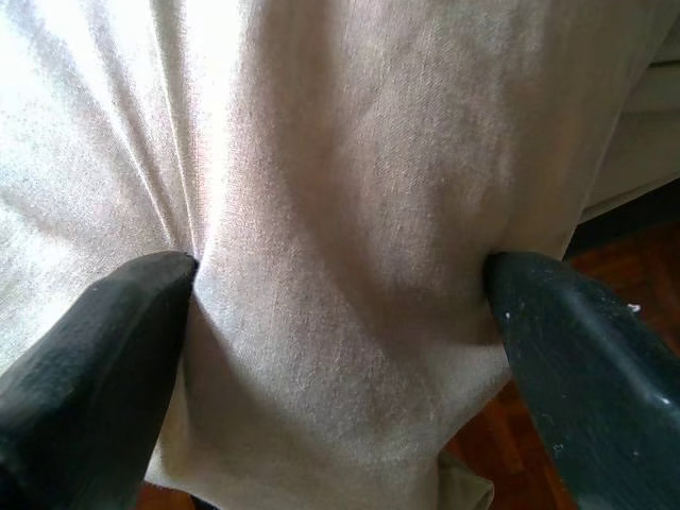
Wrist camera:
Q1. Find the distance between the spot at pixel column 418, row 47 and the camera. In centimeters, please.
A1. 8.0 centimeters.

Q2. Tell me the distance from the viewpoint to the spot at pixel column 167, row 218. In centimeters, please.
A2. 9.3 centimeters.

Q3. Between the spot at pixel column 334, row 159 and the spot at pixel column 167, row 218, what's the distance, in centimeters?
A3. 4.0 centimeters.

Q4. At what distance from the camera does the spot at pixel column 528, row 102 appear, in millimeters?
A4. 88 millimeters.

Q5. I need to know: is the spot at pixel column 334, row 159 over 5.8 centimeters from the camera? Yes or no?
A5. Yes.

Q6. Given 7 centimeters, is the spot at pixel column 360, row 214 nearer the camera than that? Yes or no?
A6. No.

